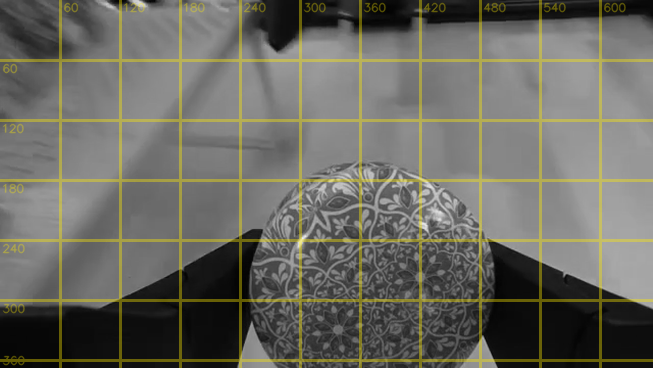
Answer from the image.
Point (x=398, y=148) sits 32.7 cm from the camera.
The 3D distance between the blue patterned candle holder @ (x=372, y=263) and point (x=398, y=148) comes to 26.2 cm.
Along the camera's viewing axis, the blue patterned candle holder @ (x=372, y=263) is 7.7 cm out.
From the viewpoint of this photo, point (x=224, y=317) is 7.6 cm away.
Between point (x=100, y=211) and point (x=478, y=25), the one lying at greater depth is point (x=478, y=25).
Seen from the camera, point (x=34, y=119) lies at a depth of 17.2 cm.
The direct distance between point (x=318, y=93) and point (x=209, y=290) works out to 36.0 cm.
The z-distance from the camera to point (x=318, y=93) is 40.1 cm.
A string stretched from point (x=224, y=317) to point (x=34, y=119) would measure 17.5 cm.
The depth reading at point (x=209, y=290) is 6.8 cm.
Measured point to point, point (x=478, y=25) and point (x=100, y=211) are 52.9 cm apart.
